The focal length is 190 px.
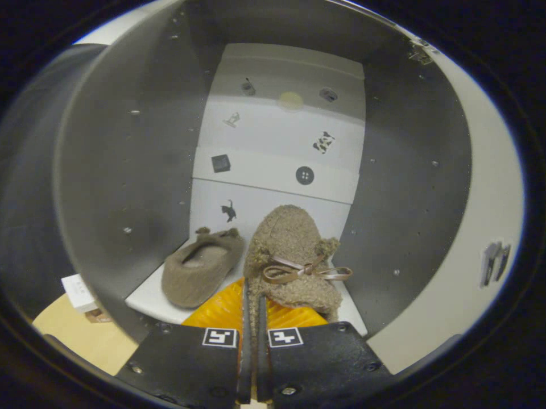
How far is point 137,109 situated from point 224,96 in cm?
23.2

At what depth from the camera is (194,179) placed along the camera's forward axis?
0.357 metres

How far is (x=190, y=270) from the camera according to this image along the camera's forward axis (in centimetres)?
18.6

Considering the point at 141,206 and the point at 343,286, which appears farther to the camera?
the point at 343,286

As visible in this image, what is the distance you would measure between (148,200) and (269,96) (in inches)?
12.74

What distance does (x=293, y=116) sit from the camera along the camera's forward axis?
1.120 feet

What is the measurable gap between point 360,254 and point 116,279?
0.386 meters

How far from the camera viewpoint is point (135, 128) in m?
0.154

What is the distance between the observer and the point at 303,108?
33.8 centimetres

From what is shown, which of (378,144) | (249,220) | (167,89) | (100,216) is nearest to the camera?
(100,216)

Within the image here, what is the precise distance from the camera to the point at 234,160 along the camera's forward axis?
13.93 inches

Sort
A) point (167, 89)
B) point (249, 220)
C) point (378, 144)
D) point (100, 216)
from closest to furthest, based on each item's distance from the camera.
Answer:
1. point (100, 216)
2. point (167, 89)
3. point (378, 144)
4. point (249, 220)

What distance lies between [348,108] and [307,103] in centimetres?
9.3

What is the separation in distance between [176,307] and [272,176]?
0.309 metres

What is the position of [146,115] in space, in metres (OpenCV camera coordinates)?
(-0.149, -0.130, 0.165)

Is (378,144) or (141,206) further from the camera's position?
(378,144)

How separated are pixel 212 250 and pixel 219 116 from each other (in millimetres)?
299

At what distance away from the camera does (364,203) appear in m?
0.333

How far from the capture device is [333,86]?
0.324 metres

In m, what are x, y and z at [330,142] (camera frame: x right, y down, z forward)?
(0.122, -0.147, 0.355)

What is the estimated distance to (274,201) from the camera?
1.233 ft

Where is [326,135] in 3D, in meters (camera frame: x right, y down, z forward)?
(0.113, -0.163, 0.351)
